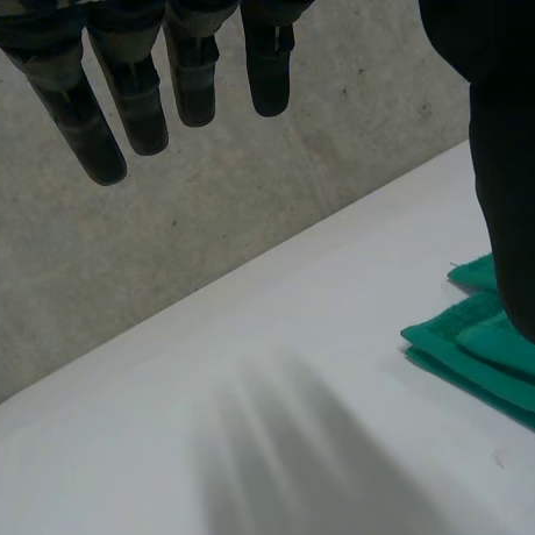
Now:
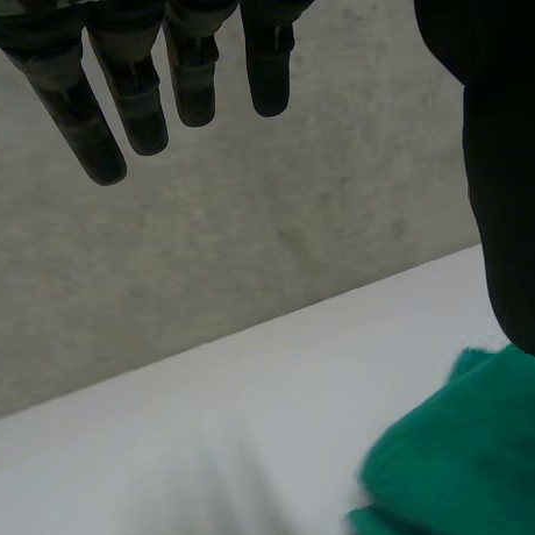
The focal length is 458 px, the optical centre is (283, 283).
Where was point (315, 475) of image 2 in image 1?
[387, 334]
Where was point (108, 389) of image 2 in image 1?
[168, 315]
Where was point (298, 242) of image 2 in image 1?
[324, 144]
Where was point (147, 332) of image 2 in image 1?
[192, 257]
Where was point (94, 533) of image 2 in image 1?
[190, 419]
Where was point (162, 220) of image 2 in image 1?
[185, 143]
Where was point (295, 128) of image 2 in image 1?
[302, 21]
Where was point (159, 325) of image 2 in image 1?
[203, 249]
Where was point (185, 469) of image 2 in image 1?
[260, 357]
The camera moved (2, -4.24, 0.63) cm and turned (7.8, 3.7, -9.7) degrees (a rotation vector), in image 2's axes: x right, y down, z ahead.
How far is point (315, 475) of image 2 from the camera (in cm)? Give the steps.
Match in image 1: (387, 334)
Lens distortion: small
With the camera's turn undone = (387, 334) rotated by (-7.8, -3.7, 9.7) degrees = (343, 412)
Shift in y = 412 - 475 = -63 px
Pixels from centre = 412 - 283 = 129 px
Depth = (focal length · move down - pixels from centre · move ahead) / shift = (458 · (-4.24) - 129 · 0.63) / (-63) = (-1941.92 - 81.27) / (-63) = -2023.19 / (-63) = 32.1 cm
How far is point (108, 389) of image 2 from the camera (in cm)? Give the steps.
Match in image 1: (168, 315)
Lens distortion: small
With the camera's turn undone = (168, 315) rotated by (-7.8, -3.7, 9.7) degrees = (125, 356)
Shift in y = 356 - 389 = -33 px
Pixels from centre = 356 - 283 = 73 px
Depth = (focal length · move down - pixels from centre · move ahead) / shift = (458 · (-4.24) - 73 · 0.63) / (-33) = (-1941.92 - 45.99) / (-33) = -1987.91 / (-33) = 60.2 cm
